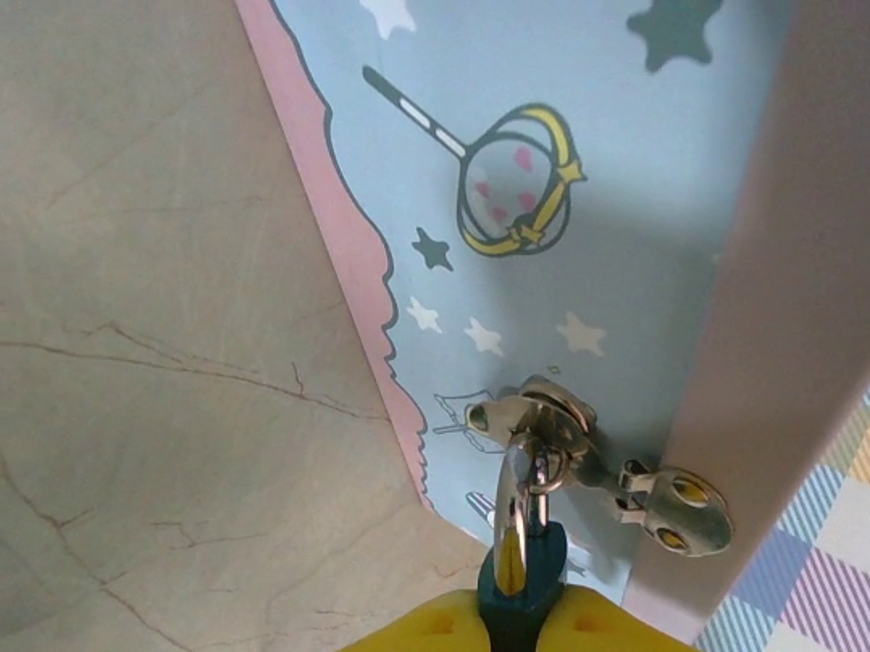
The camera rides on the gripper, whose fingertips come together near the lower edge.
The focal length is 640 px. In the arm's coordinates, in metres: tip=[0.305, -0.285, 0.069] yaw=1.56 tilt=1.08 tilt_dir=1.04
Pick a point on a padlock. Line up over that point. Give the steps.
Padlock: pixel (527, 585)
Where the gripper would land: (265, 476)
Error right in the image ~ 0.003 m
Error up in the image ~ 0.012 m (measured in the arm's xy plane; from this camera angle, the point appears below the landing spot)
Image right, in the arm's axes = (cos(yaw), sin(yaw)) = (cos(1.56), sin(1.56)) = (0.011, 1.000)
Image up, in the arm's axes = (-sin(yaw), cos(yaw)) = (-1.000, 0.011)
Move = error right * image right + error up * image up = 0.003 * (0.011, 1.000) + 0.012 * (-1.000, 0.011) = (-0.012, 0.003) m
Target = tip + move = (0.305, -0.285) + (-0.012, 0.003) = (0.293, -0.282) m
Distance to move = sqrt((-0.012)**2 + 0.003**2) = 0.012 m
Already lined up (within 0.02 m)? 0.012 < 0.02, so yes
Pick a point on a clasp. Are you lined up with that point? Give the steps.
Clasp: pixel (546, 423)
Where the gripper would land: (265, 476)
Error right in the image ~ 0.020 m
Error up in the image ~ 0.023 m
Image right, in the arm's axes = (cos(yaw), sin(yaw)) = (cos(1.56), sin(1.56)) = (0.011, 1.000)
Image up, in the arm's axes = (-sin(yaw), cos(yaw)) = (-1.000, 0.011)
Move = error right * image right + error up * image up = 0.020 * (0.011, 1.000) + 0.023 * (-1.000, 0.011) = (-0.023, 0.020) m
Target = tip + move = (0.305, -0.285) + (-0.023, 0.020) = (0.282, -0.265) m
Distance to move = sqrt((-0.023)**2 + 0.020**2) = 0.030 m
Lined up (within 0.02 m)? 0.030 >= 0.02, so no
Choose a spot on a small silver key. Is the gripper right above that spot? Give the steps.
Small silver key: pixel (512, 509)
Where the gripper would land: (265, 476)
Error right in the image ~ 0.009 m
Error up in the image ~ 0.019 m (measured in the arm's xy plane; from this camera angle, the point appears below the landing spot)
Image right, in the arm's axes = (cos(yaw), sin(yaw)) = (cos(1.56), sin(1.56)) = (0.011, 1.000)
Image up, in the arm's axes = (-sin(yaw), cos(yaw)) = (-1.000, 0.011)
Move = error right * image right + error up * image up = 0.009 * (0.011, 1.000) + 0.019 * (-1.000, 0.011) = (-0.019, 0.009) m
Target = tip + move = (0.305, -0.285) + (-0.019, 0.009) = (0.286, -0.276) m
Distance to move = sqrt((-0.019)**2 + 0.009**2) = 0.021 m
Lined up (within 0.02 m)? 0.021 >= 0.02, so no
